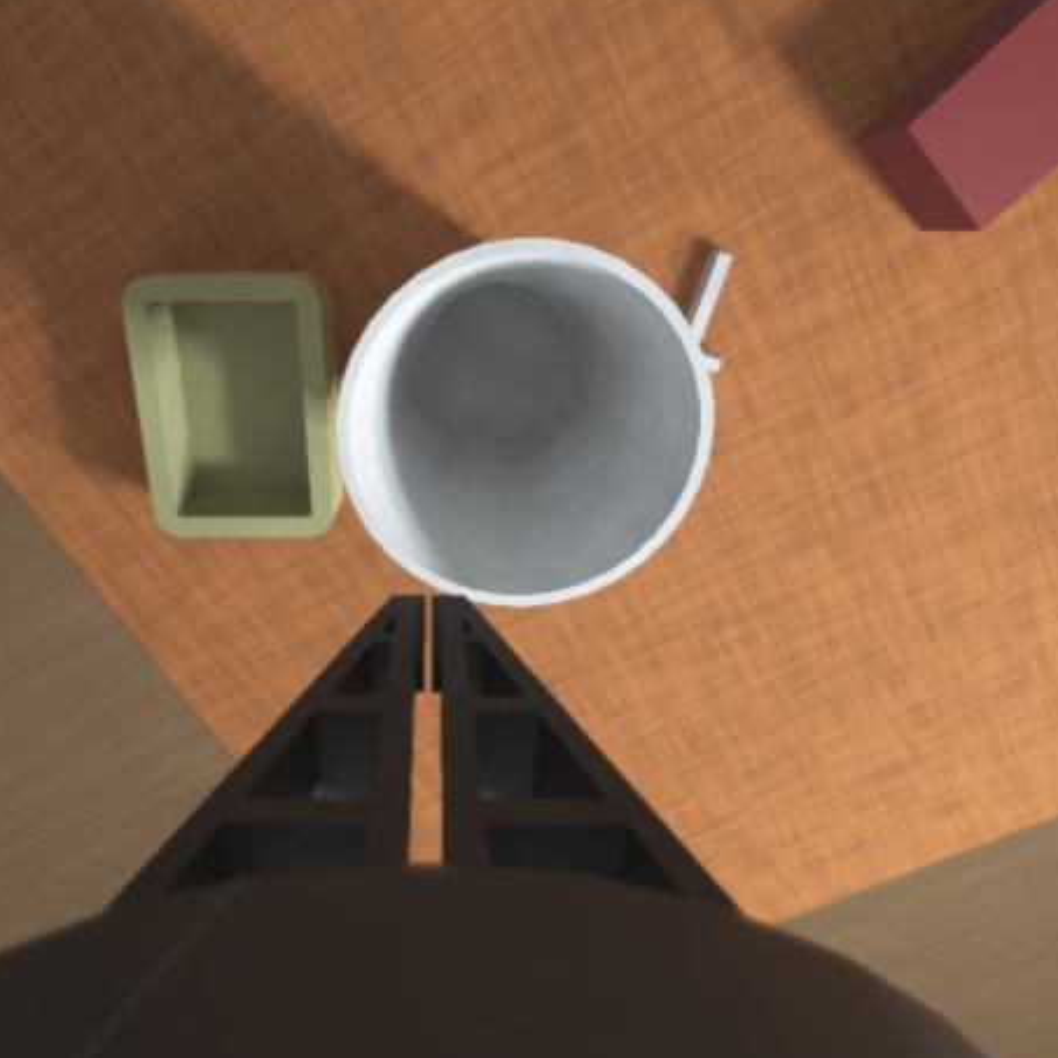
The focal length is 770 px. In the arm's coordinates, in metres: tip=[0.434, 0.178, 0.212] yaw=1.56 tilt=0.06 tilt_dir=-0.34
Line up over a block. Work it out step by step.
Block: pixel (1026, 92)
Spot straight below the gripper: (439, 401)
Offset right in the image ≈ 0.172 m
Offset up in the image ≈ 0.102 m
Image right, in the arm's axes = (cos(yaw), sin(yaw)) = (cos(1.56), sin(1.56)) = (0.011, 1.000)
Image up, in the arm's axes = (-sin(yaw), cos(yaw)) = (-1.000, 0.011)
Move = offset right × image right + offset up × image up = 0.172 × (0.011, 1.000) + 0.102 × (-1.000, 0.011) = (-0.100, 0.173) m
Goal = tip + move = (0.434, 0.178) + (-0.100, 0.173) = (0.334, 0.351) m
Distance to move = √((-0.100)² + 0.173²) = 0.200 m
Lined up to begin with (within 0.02 m)? 0.200 ≥ 0.02, so no
